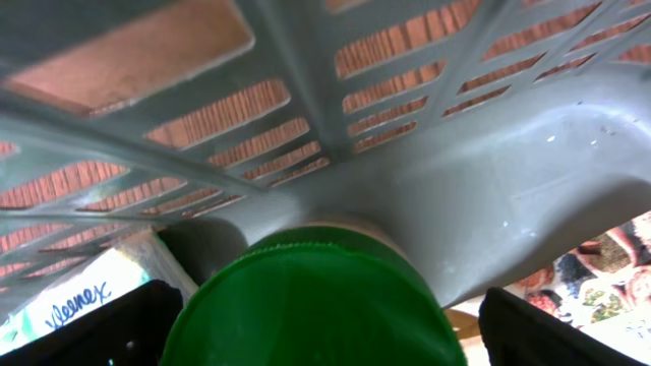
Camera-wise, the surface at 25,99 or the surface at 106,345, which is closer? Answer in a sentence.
Out of the surface at 25,99 and the surface at 106,345, closest to the camera is the surface at 25,99.
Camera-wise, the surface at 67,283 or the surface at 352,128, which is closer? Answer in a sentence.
Out of the surface at 67,283 and the surface at 352,128, closest to the camera is the surface at 352,128.
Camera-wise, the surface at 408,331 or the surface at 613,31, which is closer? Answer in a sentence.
Out of the surface at 408,331 and the surface at 613,31, closest to the camera is the surface at 408,331.
